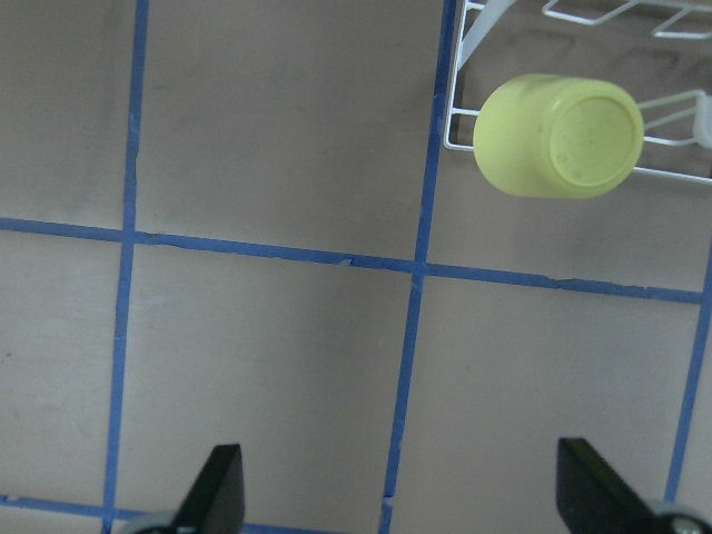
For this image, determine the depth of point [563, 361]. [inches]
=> about 16.9in
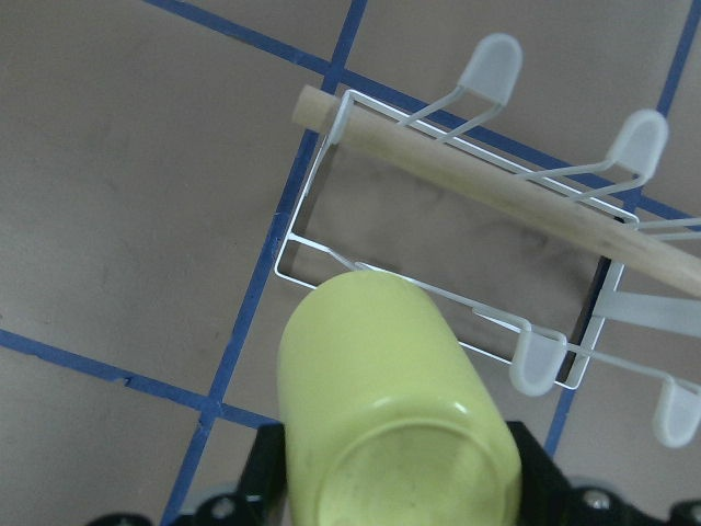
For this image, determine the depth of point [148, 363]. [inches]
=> about 13.0in
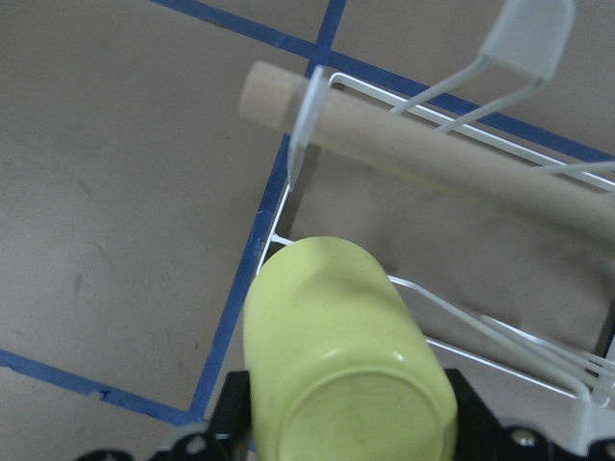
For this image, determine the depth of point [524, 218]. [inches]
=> about 4.0in
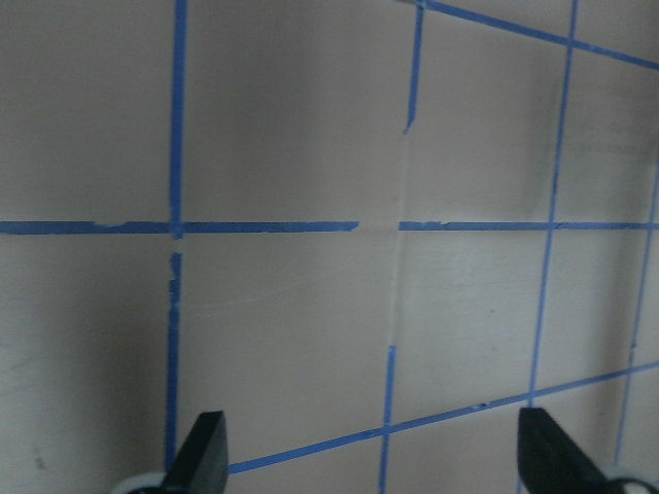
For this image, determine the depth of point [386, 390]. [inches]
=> about 21.7in
